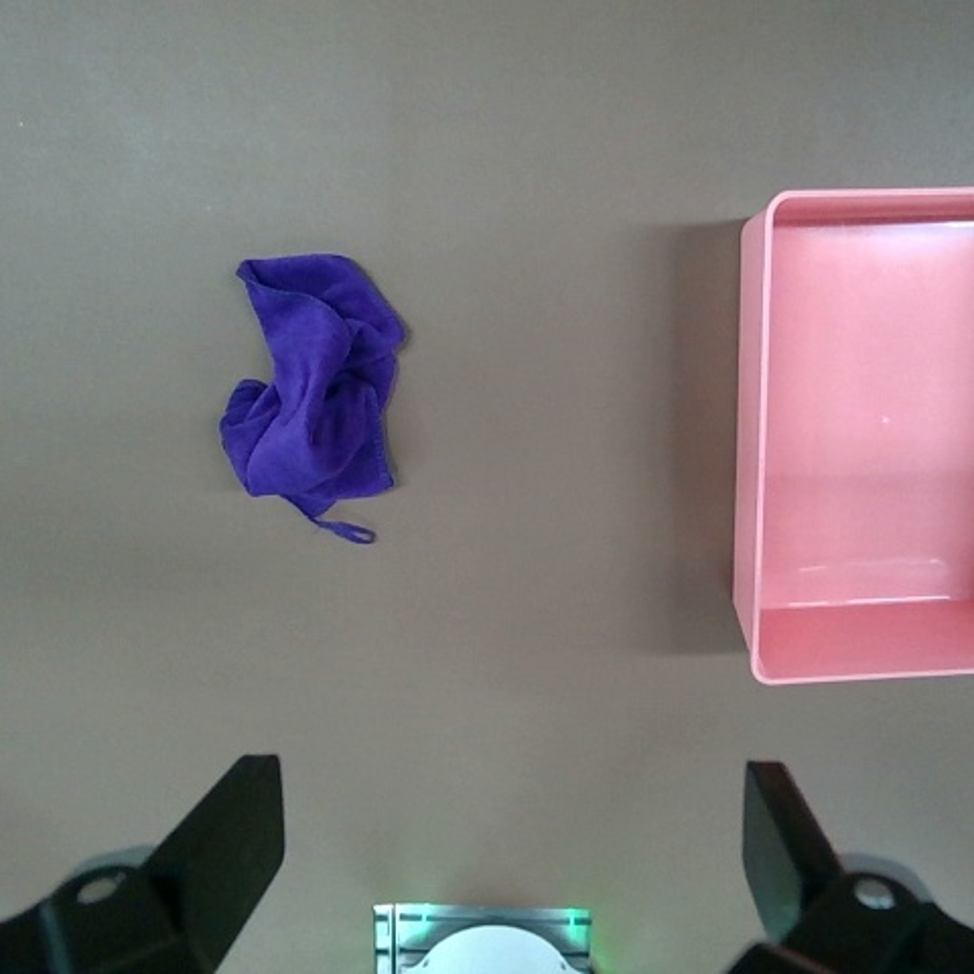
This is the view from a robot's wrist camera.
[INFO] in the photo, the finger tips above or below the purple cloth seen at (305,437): below
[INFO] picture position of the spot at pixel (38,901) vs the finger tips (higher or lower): lower
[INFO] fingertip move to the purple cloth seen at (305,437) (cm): 16.2 to the left, 5.3 up, 36.1 forward
